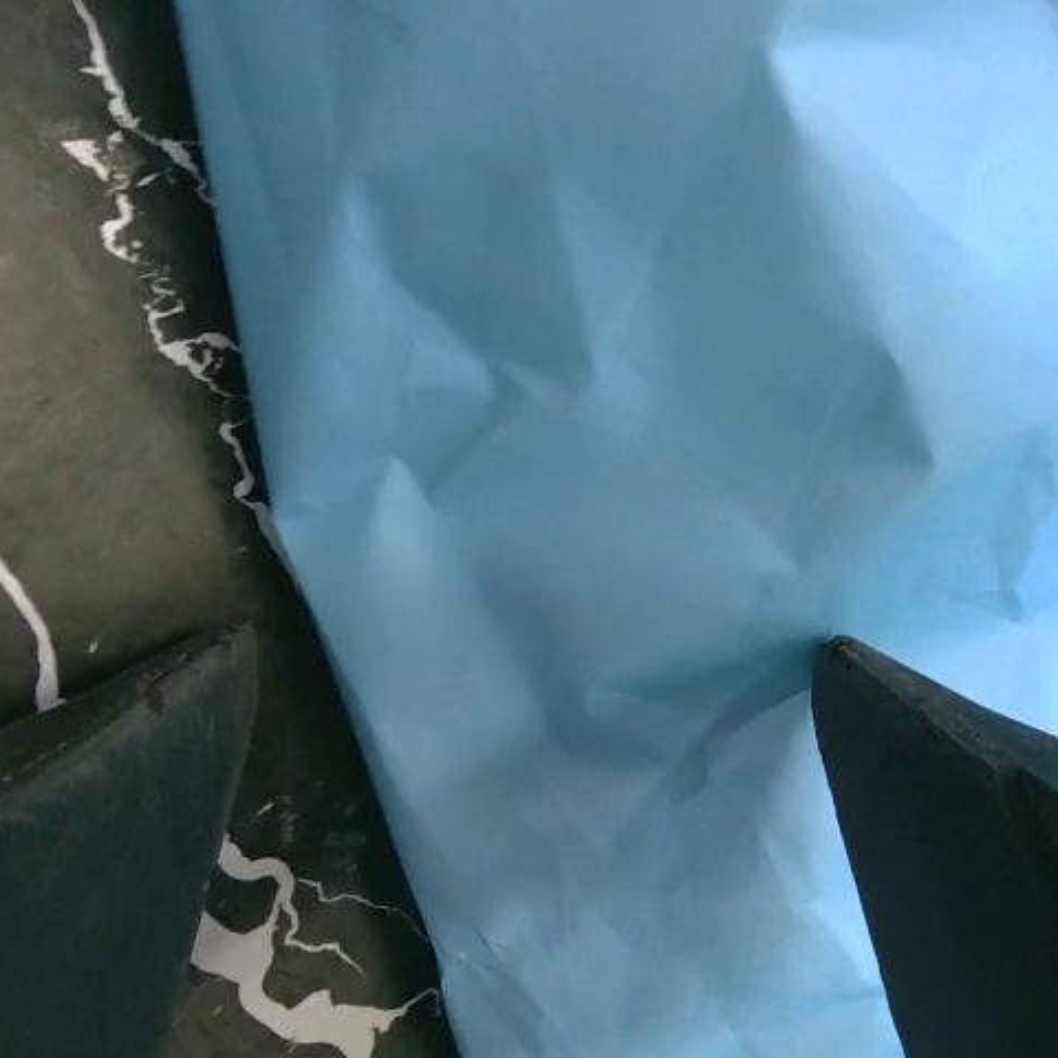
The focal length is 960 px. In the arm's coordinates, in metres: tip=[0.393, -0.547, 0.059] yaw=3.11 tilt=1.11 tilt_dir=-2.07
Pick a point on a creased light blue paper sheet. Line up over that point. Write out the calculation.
Creased light blue paper sheet: pixel (920, 325)
Going straight down, the gripper lands at: (527, 651)
Gap right in the image ≈ 0.013 m
Gap up in the image ≈ 0.042 m
Image right, in the arm's axes = (cos(yaw), sin(yaw)) = (cos(3.11), sin(3.11)) = (-1.000, 0.032)
Image up, in the arm's axes = (-sin(yaw), cos(yaw)) = (-0.032, -1.000)
Move = gap right * image right + gap up * image up = 0.013 * (-1.000, 0.032) + 0.042 * (-0.032, -1.000) = (-0.014, -0.042) m
Goal = tip + move = (0.393, -0.547) + (-0.014, -0.042) = (0.379, -0.589) m
Length of the move = sqrt((-0.014)^2 + (-0.042)^2) = 0.044 m
Lined up before moving (within 0.02 m)? 0.044 >= 0.02, so no
